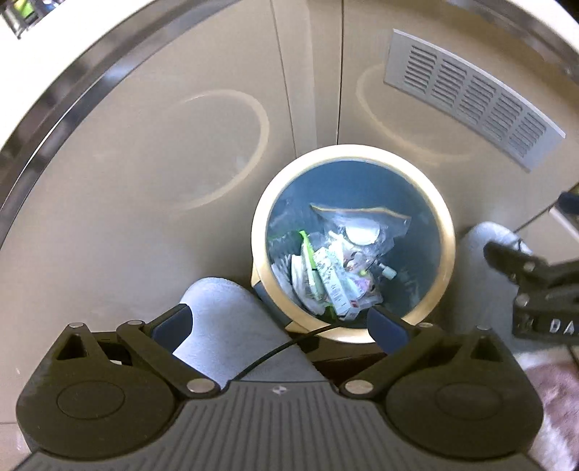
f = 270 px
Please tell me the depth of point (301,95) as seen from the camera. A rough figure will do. 36 centimetres.
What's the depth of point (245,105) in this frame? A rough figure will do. 27 centimetres.
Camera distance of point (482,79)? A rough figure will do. 18 centimetres.
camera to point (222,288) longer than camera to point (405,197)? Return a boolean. False
